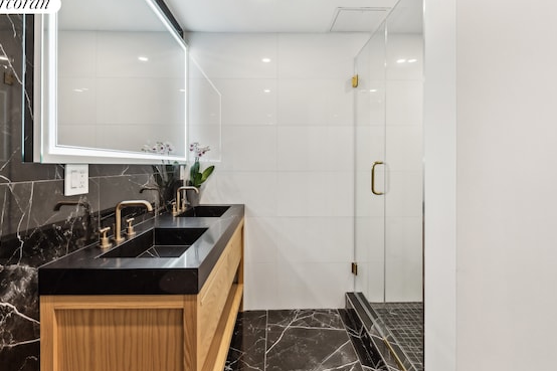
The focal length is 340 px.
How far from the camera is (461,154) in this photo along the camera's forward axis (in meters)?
1.09

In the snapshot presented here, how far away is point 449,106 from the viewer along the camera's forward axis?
1134mm

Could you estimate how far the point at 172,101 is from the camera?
249 cm

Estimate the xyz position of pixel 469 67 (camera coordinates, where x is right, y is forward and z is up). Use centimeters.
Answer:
(59, 107, 37)

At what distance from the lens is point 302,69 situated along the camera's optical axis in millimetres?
2924

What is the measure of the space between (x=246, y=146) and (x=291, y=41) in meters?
0.97

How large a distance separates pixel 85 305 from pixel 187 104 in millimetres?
2052

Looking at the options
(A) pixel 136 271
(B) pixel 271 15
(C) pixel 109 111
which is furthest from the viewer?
(B) pixel 271 15

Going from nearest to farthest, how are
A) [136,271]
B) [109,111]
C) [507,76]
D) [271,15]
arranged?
1. [507,76]
2. [136,271]
3. [109,111]
4. [271,15]

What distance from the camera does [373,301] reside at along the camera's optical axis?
8.20ft

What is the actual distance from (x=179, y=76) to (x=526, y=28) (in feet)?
7.57

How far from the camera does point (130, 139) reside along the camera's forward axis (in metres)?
1.85

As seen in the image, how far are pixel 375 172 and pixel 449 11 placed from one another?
1.39m

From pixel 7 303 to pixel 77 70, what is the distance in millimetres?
883

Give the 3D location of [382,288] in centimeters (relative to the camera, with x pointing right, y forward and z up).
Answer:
(71, 233, -70)

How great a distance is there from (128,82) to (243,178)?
131cm

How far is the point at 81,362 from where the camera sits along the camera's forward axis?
3.78 ft

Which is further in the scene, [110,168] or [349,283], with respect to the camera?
[349,283]

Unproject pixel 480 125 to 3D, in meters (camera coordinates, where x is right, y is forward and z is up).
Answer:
(0.61, 1.03, 0.18)

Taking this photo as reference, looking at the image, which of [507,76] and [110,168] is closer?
[507,76]

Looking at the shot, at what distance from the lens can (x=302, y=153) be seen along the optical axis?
9.63ft

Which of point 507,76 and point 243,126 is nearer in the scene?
point 507,76

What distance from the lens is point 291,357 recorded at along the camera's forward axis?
2.22m
